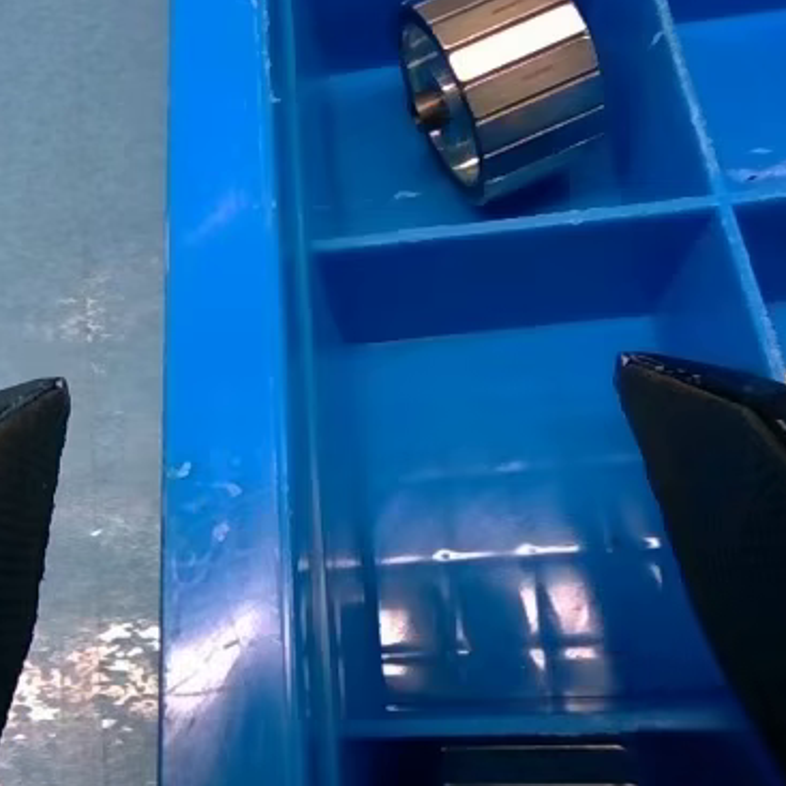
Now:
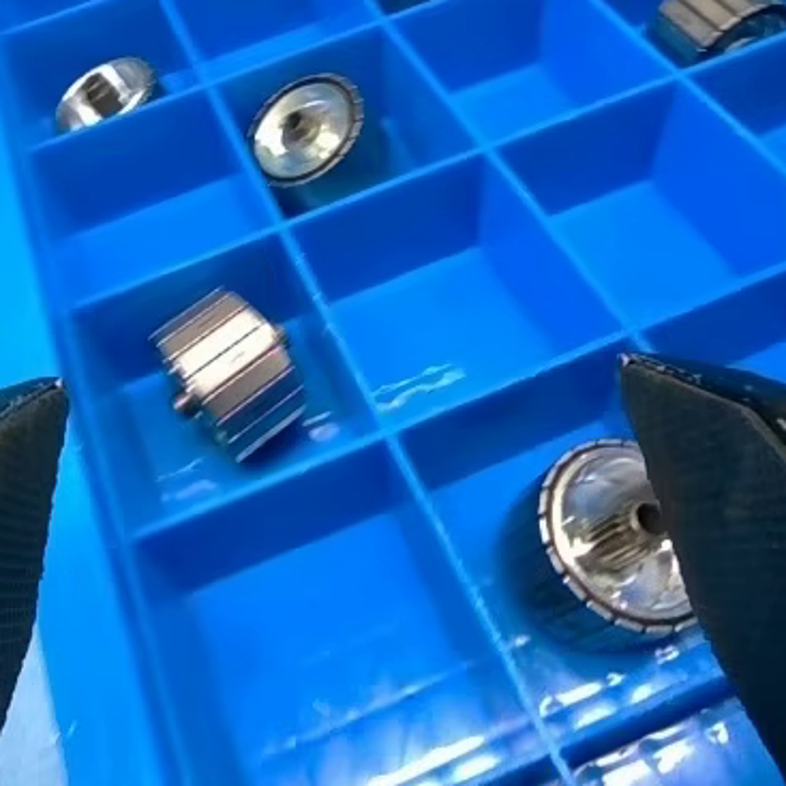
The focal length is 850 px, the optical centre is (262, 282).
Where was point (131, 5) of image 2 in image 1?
out of view
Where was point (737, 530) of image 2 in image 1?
on the gripper
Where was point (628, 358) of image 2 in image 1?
on the gripper
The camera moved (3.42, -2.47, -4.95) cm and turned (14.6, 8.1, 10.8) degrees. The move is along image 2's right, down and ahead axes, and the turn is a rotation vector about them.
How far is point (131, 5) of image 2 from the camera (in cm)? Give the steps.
Same point in image 1: out of view, so can't triangulate
Depth by eye ≈ 25.8 cm
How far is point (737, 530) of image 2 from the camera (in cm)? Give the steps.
Same point in image 1: it moves with the camera, so can't triangulate
Depth by eye ≈ 8.0 cm
